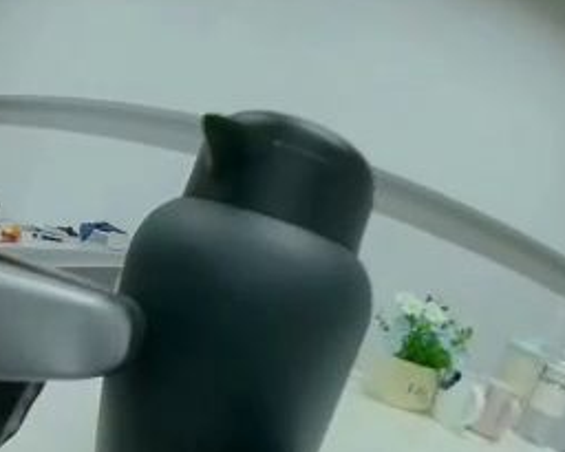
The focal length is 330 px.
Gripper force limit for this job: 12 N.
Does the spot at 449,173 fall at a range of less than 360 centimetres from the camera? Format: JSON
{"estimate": true}
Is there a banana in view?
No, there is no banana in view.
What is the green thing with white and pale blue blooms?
It is a potted plant with flowers.
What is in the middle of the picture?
a dark thermal jug
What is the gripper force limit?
12 N
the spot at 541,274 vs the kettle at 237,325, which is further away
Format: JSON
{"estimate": "spot at 541,274"}
